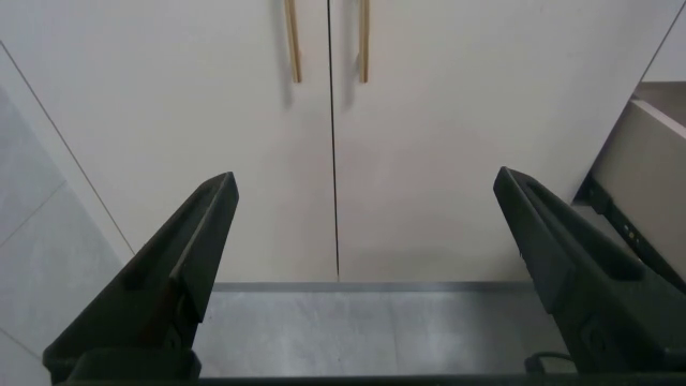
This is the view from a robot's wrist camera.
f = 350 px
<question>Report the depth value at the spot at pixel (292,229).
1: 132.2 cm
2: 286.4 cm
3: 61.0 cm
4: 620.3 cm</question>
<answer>3: 61.0 cm</answer>
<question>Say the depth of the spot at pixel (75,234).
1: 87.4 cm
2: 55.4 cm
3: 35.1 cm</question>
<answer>2: 55.4 cm</answer>
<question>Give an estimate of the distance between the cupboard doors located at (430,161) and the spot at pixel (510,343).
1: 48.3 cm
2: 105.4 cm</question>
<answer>1: 48.3 cm</answer>
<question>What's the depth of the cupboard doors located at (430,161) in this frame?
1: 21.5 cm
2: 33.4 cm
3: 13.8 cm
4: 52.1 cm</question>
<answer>4: 52.1 cm</answer>
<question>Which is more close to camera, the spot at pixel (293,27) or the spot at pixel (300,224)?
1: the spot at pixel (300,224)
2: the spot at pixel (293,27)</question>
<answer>2: the spot at pixel (293,27)</answer>
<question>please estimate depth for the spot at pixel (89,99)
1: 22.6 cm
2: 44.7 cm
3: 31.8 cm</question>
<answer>2: 44.7 cm</answer>
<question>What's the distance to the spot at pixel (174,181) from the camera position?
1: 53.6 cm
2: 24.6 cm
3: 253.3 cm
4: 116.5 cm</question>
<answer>1: 53.6 cm</answer>
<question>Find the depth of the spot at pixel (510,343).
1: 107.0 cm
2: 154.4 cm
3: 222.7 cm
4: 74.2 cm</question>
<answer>4: 74.2 cm</answer>
